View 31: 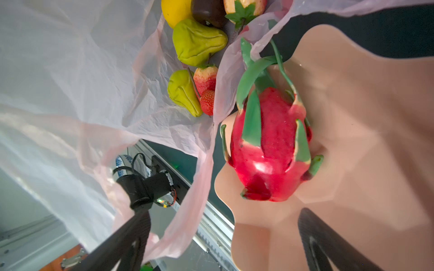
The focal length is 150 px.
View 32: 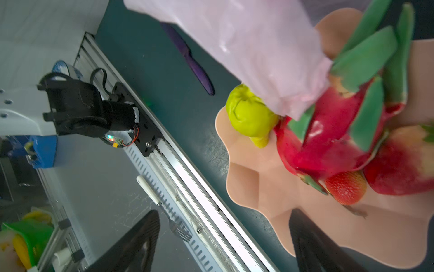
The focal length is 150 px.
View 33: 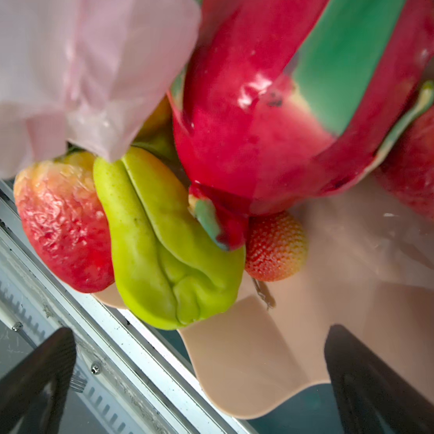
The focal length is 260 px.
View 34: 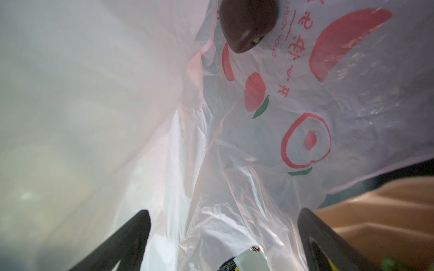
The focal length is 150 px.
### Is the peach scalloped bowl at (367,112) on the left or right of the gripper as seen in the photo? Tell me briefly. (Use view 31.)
Easy: right.

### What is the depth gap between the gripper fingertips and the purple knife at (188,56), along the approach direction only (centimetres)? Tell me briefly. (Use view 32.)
29.0cm or so.

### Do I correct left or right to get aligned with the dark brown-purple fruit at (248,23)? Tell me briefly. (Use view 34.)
Right!

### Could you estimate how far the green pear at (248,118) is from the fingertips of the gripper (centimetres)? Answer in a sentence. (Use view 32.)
Distance is 10.3cm.

